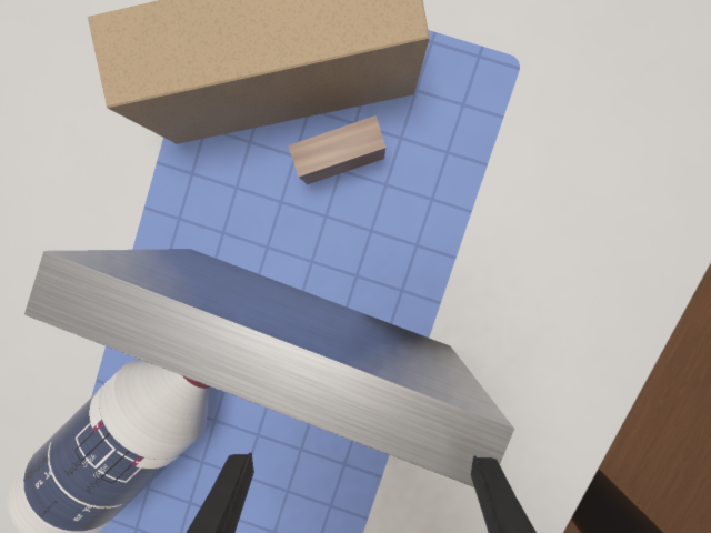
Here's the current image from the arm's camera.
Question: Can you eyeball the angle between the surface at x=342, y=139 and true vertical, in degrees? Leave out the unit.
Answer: 90

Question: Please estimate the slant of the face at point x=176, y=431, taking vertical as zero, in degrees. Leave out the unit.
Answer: 34

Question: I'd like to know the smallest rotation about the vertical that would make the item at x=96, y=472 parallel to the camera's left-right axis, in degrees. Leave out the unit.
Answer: 44

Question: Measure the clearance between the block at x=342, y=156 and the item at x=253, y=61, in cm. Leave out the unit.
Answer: 1.8

